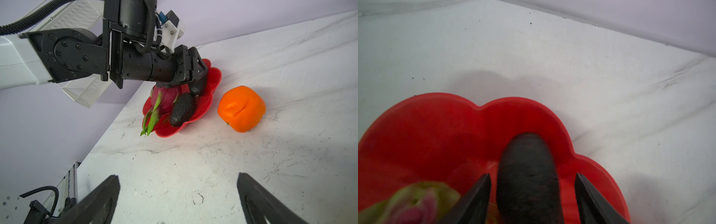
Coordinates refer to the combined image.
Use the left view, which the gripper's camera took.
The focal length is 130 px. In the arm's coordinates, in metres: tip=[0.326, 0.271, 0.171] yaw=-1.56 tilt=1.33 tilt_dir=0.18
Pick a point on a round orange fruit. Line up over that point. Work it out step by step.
Round orange fruit: pixel (240, 109)
Where the gripper would land: (233, 213)
Gap right in the picture ≈ 0.067 m
Gap up in the picture ≈ 0.111 m
Picture right, in the arm's axes = (cos(yaw), sin(yaw)) = (cos(-1.56), sin(-1.56)) = (0.011, -1.000)
Picture up, in the arm's axes = (-sin(yaw), cos(yaw)) = (1.000, 0.011)
Move = gap right × picture right + gap up × picture up = 0.067 × (0.011, -1.000) + 0.111 × (1.000, 0.011) = (0.112, -0.066) m
Goal = tip + move = (0.326, 0.271) + (0.112, -0.066) = (0.438, 0.205) m
Distance to move = √(0.112² + (-0.066)²) = 0.130 m
Lined up before the move (within 0.02 m)? 0.130 ≥ 0.02, so no
